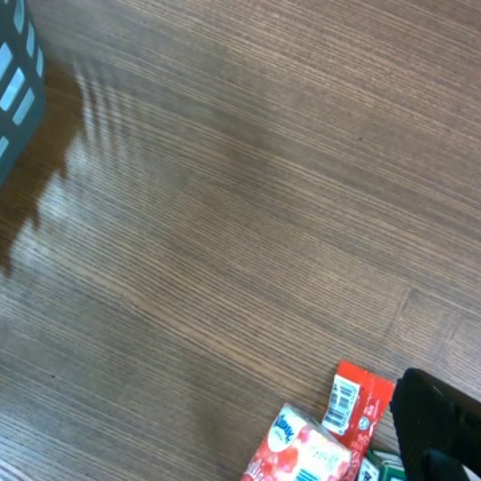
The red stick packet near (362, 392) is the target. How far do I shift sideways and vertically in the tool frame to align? 115 mm right, 132 mm down
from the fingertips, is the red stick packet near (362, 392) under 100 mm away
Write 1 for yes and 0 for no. 0
